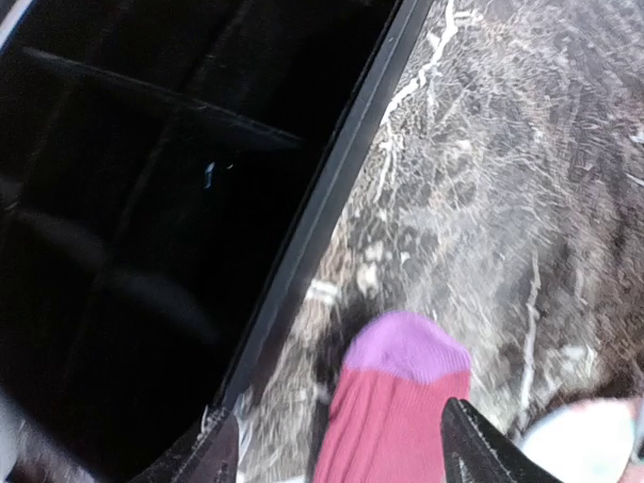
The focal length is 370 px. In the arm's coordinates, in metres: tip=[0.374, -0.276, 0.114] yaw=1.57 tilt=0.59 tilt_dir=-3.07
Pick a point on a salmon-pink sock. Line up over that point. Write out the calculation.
Salmon-pink sock: pixel (403, 366)
Spot straight below the gripper: (347, 366)
Offset right in the image ≈ 0.028 m
Offset up in the image ≈ -0.001 m
Image right, in the arm's axes = (cos(yaw), sin(yaw)) = (cos(1.57), sin(1.57)) = (0.001, 1.000)
Image up, in the arm's axes = (-sin(yaw), cos(yaw)) = (-1.000, 0.001)
Move = offset right × image right + offset up × image up = 0.028 × (0.001, 1.000) + (-0.001) × (-1.000, 0.001) = (0.001, 0.028) m
Target = tip + move = (0.374, -0.276) + (0.001, 0.028) = (0.375, -0.248) m
Length of the move = √(0.001² + 0.028²) = 0.028 m
Lined up before moving (within 0.02 m)? 0.028 ≥ 0.02, so no
